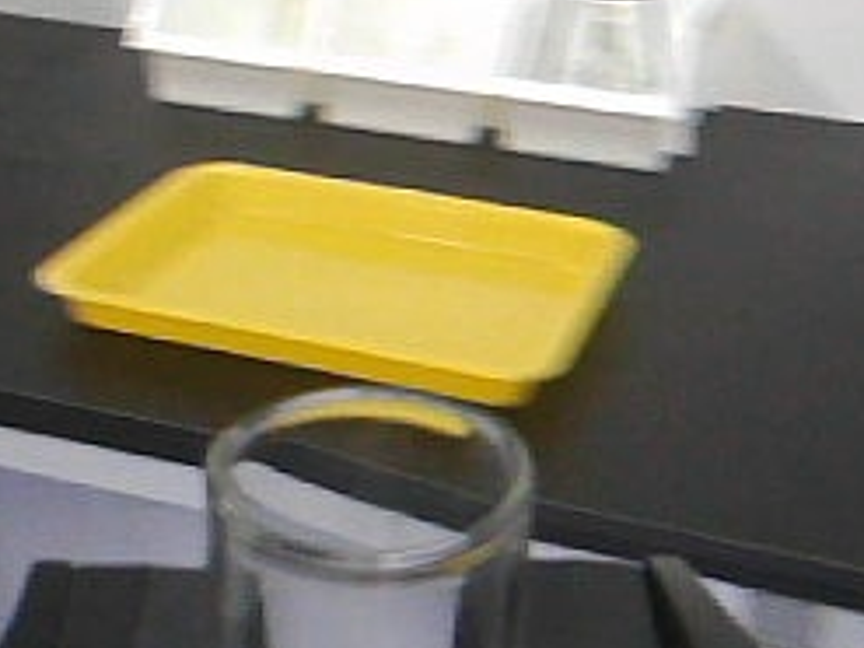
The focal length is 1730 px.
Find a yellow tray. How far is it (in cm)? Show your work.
Location: (316, 271)
Endpoints: (82, 235), (593, 320)
Apparent size = sqrt((593 - 82)**2 + (320 - 235)**2) = 518 px
Real size ~ 33.8 cm
Distance from the camera = focal length * real size / apparent size = 1730 * 33.8 / 518 = 112.9 cm
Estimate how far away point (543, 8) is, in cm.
145.4
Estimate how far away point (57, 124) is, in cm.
144.8
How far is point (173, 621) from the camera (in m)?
0.108
